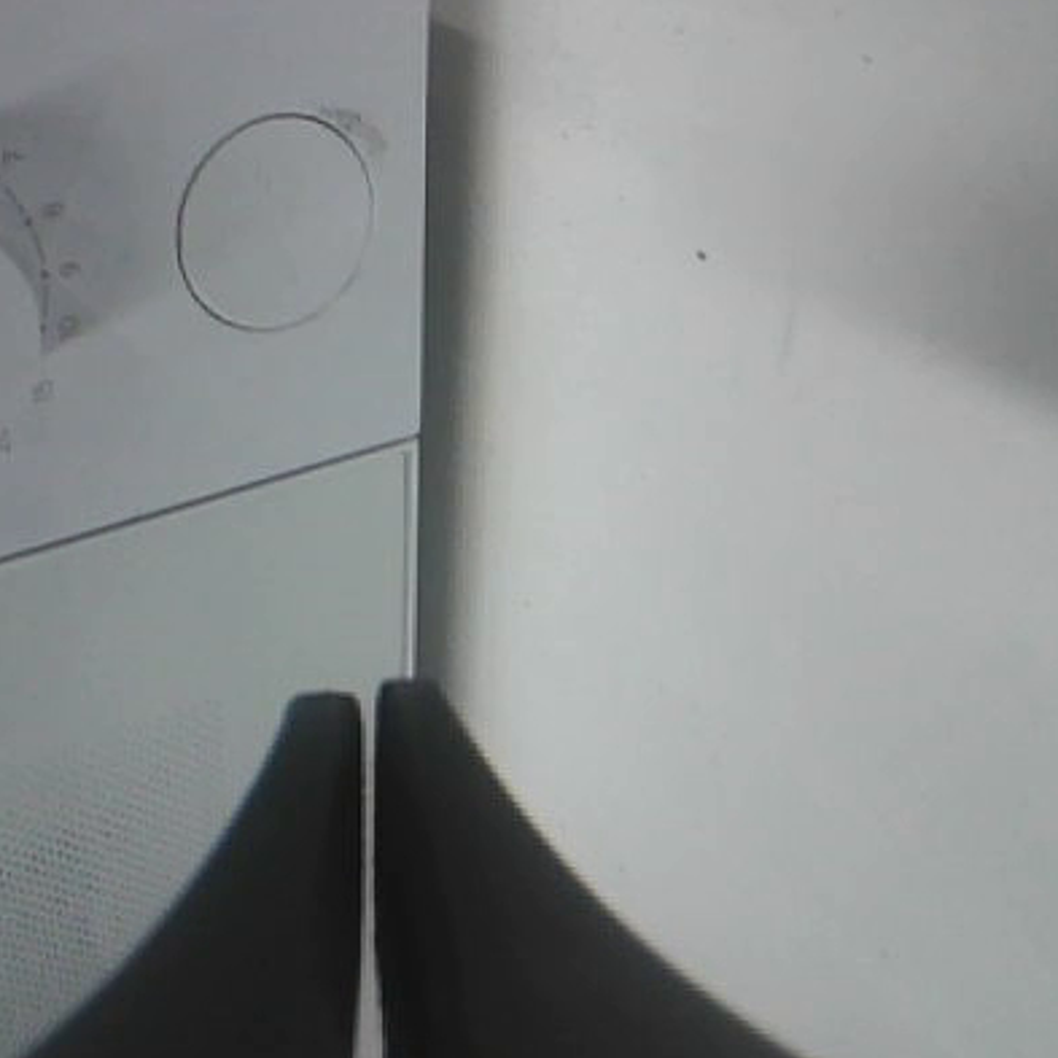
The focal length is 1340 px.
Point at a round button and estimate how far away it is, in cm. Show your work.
Location: (275, 216)
Opposite edges: (275, 117), (275, 329)
Apparent size = 329 - 117 = 212 px
Real size: about 3.4 cm
Depth = focal length * real size / apparent size = 1340 * 3.4 / 212 = 21.5 cm
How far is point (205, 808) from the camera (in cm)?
25.8
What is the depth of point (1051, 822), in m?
0.149
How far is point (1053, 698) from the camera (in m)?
0.146
